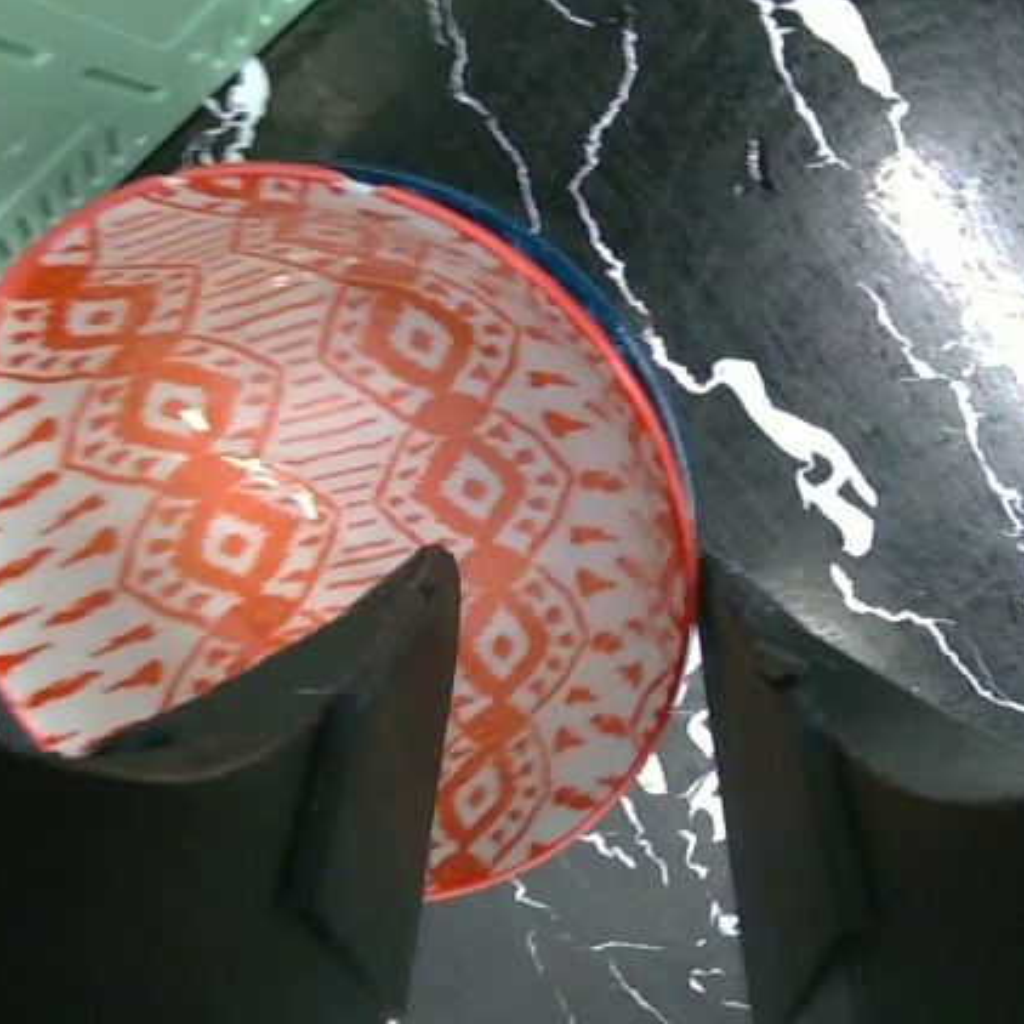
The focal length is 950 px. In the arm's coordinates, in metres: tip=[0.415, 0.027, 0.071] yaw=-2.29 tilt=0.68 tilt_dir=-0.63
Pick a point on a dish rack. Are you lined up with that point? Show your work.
Dish rack: pixel (25, 18)
Going straight down, the gripper lands at: (588, 546)
Offset right in the picture ≈ -0.080 m
Offset up in the picture ≈ 0.081 m
Picture right, in the arm's axes = (cos(yaw), sin(yaw)) = (cos(-2.29), sin(-2.29)) = (-0.659, -0.752)
Picture up, in the arm's axes = (-sin(yaw), cos(yaw)) = (0.752, -0.659)
Move = offset right × picture right + offset up × picture up = -0.080 × (-0.659, -0.752) + 0.081 × (0.752, -0.659) = (0.114, 0.007) m
New position = tip + move = (0.415, 0.027) + (0.114, 0.007) = (0.529, 0.034) m
Length of the move = √(0.114² + 0.007²) = 0.114 m
Lined up (within 0.02 m)? 0.114 ≥ 0.02, so no
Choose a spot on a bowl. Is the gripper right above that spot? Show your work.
Bowl: pixel (258, 379)
Going straight down, the gripper lands at: (588, 546)
Offset right in the picture ≈ -0.061 m
Offset up in the picture ≈ 0.026 m
Picture right, in the arm's axes = (cos(yaw), sin(yaw)) = (cos(-2.29), sin(-2.29)) = (-0.659, -0.752)
Picture up, in the arm's axes = (-sin(yaw), cos(yaw)) = (0.752, -0.659)
Move = offset right × picture right + offset up × picture up = -0.061 × (-0.659, -0.752) + 0.026 × (0.752, -0.659) = (0.060, 0.029) m
New position = tip + move = (0.415, 0.027) + (0.060, 0.029) = (0.475, 0.056) m
Length of the move = √(0.060² + 0.029²) = 0.067 m
Lined up (within 0.02 m)? 0.067 ≥ 0.02, so no
